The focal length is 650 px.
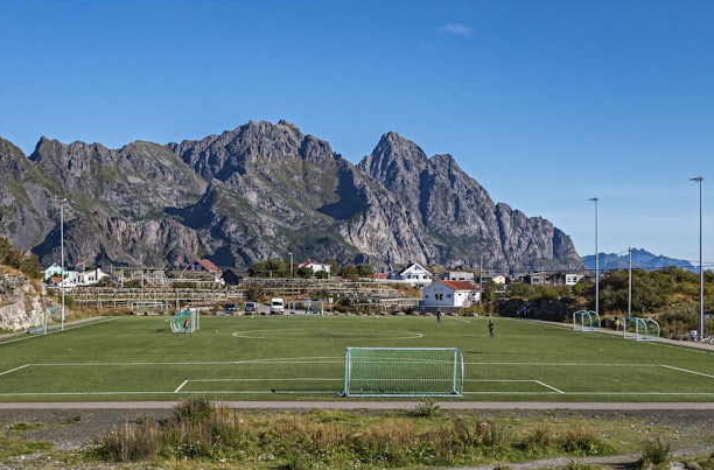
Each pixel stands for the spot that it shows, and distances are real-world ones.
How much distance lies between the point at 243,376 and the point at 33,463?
1316 cm

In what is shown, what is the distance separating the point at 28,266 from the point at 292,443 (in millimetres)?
51635

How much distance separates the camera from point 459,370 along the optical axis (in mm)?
27171

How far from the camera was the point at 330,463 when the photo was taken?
13368 millimetres

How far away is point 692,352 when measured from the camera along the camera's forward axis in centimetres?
3793

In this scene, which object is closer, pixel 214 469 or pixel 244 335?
pixel 214 469

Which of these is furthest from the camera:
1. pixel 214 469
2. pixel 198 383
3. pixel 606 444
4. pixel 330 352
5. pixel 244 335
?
pixel 244 335

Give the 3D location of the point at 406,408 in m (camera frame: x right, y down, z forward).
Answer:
(1.44, 5.26, 19.51)

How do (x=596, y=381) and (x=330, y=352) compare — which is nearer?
(x=596, y=381)

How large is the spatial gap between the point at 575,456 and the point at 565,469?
1664 millimetres

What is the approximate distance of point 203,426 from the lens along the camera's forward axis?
15008 millimetres

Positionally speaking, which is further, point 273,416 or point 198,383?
point 198,383

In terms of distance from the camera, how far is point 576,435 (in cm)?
1546

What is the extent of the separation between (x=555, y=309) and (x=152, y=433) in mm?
62068

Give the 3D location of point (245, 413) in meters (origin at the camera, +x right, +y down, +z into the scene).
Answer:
(-3.16, 5.04, 17.79)

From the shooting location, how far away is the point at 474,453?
46.9 ft

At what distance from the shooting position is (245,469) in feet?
41.8

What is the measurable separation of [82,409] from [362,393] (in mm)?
9056

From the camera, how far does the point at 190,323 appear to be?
48004 mm

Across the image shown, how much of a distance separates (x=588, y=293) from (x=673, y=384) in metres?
48.8

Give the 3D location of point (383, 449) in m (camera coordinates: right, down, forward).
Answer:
(0.54, 4.73, 14.15)

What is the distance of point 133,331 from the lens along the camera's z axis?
47.1 metres

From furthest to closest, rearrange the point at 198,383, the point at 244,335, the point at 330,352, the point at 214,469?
the point at 244,335 > the point at 330,352 > the point at 198,383 > the point at 214,469
